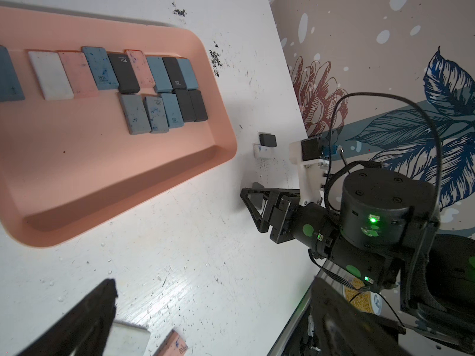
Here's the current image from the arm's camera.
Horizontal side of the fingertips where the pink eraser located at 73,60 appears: left
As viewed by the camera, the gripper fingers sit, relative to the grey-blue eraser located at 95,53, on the right.
